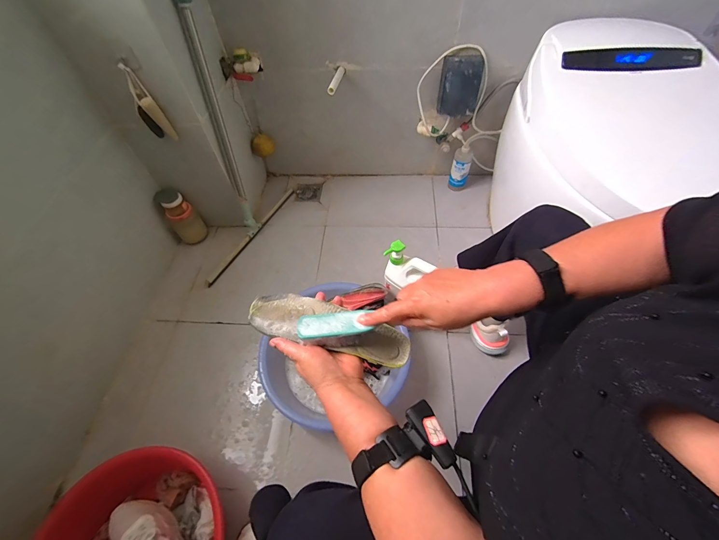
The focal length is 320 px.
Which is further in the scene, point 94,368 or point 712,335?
point 94,368

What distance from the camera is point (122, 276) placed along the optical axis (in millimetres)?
879

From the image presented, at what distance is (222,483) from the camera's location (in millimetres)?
720

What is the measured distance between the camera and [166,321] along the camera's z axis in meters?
0.95

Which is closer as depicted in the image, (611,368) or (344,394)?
(611,368)

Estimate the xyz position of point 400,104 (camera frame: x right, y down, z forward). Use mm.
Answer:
(135, -539, 1036)

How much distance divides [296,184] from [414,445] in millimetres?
1132

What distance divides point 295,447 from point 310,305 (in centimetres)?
47.0

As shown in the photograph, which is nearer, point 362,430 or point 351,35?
point 362,430

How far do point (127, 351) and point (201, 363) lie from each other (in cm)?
19.4

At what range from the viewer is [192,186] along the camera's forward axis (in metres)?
1.01

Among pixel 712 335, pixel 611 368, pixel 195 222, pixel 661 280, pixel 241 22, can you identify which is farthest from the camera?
pixel 195 222

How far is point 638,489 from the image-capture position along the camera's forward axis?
175mm

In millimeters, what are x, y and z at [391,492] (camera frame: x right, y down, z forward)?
(30, 207, 296)

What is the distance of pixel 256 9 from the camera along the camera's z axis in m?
0.83

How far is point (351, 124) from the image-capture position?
111.2 centimetres

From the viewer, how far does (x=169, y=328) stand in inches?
37.12

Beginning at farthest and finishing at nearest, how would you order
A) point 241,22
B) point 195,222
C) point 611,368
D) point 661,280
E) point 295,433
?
point 195,222, point 241,22, point 295,433, point 661,280, point 611,368

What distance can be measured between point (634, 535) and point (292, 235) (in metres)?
1.07

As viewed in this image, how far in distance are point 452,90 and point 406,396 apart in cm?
86.9

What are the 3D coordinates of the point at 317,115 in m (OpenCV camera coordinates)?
(-0.144, -0.532, 1.096)

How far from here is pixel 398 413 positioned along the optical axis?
76.0 cm

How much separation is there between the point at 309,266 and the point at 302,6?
0.72 meters
